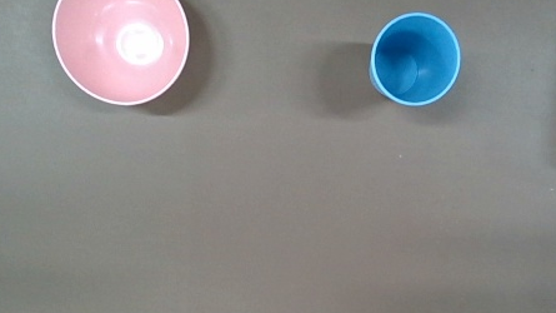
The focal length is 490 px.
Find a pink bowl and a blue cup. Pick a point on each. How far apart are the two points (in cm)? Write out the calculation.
Pink bowl: pixel (120, 28), depth ≈ 51.7 cm
Blue cup: pixel (415, 63), depth ≈ 54.2 cm
Difference in the image plane ≈ 32.4 cm
Depth difference = 54.2 − 51.7 = 2.5 cm
Total distance = √(difference in the image plane² + depth difference²) = √(32.4² + 2.5²) = 32.5 cm
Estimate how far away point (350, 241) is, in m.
0.585
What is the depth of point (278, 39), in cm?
54.1
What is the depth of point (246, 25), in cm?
53.7
